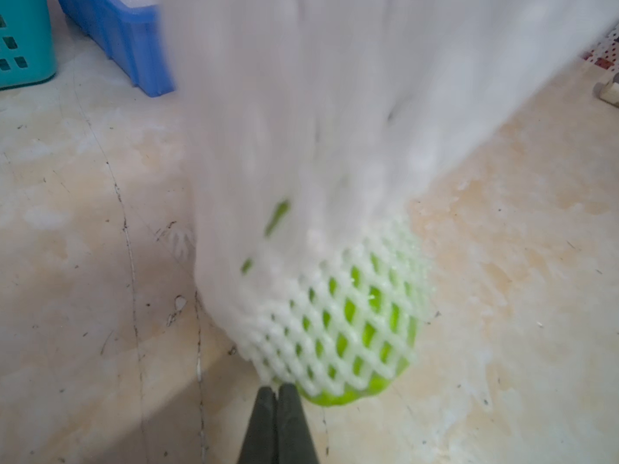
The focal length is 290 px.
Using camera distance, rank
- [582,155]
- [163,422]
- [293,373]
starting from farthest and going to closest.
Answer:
[582,155]
[163,422]
[293,373]

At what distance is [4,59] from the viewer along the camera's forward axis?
18.3 centimetres

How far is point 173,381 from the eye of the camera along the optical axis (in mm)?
122

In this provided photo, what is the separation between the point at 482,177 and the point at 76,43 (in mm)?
370

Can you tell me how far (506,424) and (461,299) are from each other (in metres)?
0.059

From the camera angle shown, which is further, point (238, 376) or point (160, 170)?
point (160, 170)

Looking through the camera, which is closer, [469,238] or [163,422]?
[163,422]

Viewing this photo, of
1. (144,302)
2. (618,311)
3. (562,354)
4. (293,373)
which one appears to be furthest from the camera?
(618,311)

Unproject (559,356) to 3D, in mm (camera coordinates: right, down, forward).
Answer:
(135, 64, 177)

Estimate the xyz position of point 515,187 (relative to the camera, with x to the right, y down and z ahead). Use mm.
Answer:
(163, -34, 259)

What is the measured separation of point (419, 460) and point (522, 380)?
0.073 meters

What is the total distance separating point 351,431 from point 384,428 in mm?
16

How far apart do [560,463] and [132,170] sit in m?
0.268

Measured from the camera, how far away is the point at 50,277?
5.23 inches

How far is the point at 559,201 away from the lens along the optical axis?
259 mm

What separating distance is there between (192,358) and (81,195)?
0.386ft

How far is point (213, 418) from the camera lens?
0.118 meters

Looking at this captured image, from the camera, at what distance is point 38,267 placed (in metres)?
0.134

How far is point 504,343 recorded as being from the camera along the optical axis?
17.4 centimetres

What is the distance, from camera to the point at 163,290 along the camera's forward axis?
0.143m

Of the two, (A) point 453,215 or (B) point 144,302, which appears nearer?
(B) point 144,302

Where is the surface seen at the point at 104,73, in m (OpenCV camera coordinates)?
(-0.174, -0.126, 0.230)

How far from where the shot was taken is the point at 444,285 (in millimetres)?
186
